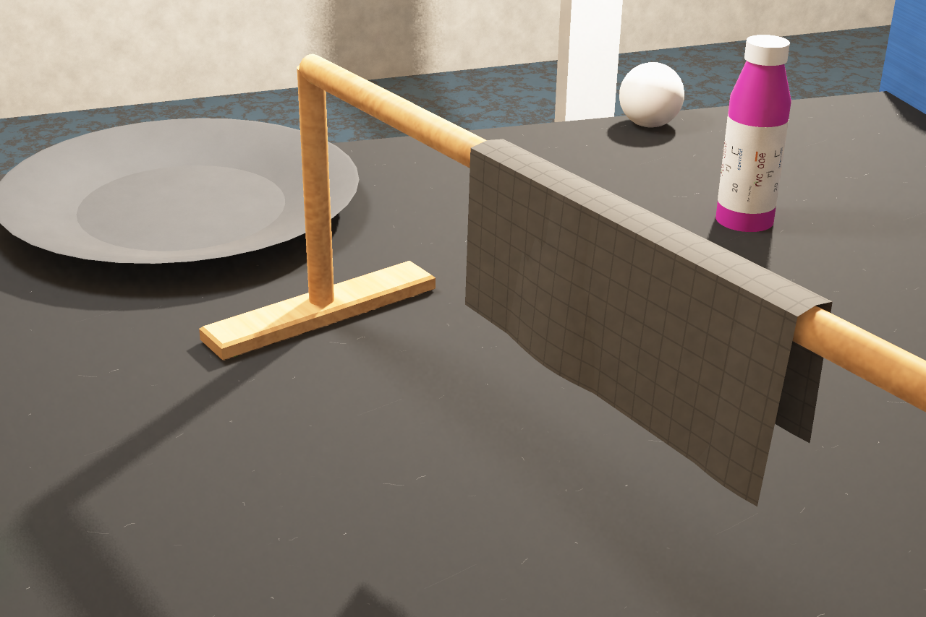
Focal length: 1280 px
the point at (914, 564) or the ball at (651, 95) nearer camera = point at (914, 564)
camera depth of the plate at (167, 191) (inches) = 39.3
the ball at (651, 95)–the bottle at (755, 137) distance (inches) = 7.9
